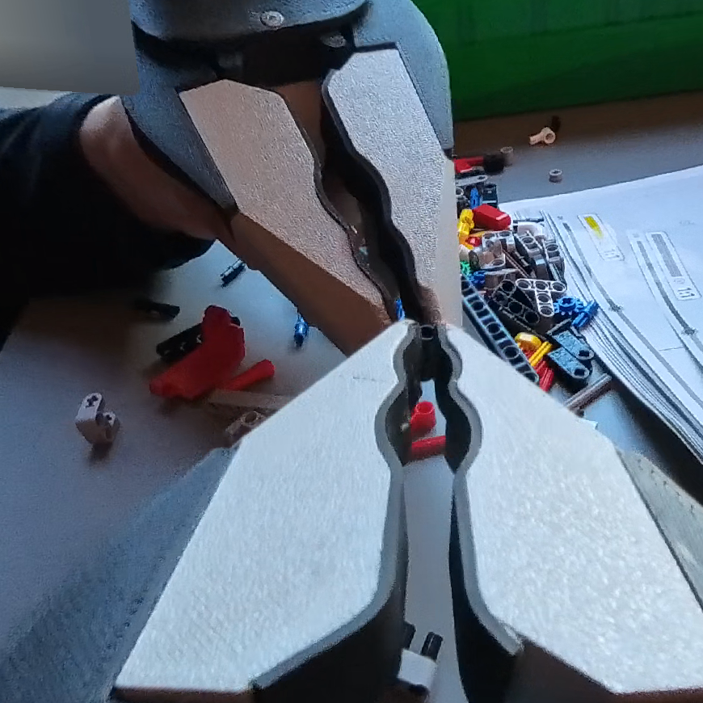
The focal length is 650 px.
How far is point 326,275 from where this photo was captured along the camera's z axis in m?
0.163

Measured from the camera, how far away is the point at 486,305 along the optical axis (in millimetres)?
276

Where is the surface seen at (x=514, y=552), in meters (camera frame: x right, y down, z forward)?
(0.021, 0.025, 0.076)

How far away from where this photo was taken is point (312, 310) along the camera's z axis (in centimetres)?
16.8

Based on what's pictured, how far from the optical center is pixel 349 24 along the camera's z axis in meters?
0.199

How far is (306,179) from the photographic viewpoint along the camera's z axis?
0.174m

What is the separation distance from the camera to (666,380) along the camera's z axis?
0.214 metres

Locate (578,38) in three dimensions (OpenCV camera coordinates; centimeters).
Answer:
(15.2, -20.2, 42.1)

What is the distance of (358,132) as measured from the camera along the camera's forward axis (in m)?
0.181

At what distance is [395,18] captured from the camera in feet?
0.659

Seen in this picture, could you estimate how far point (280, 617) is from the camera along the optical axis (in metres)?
0.071
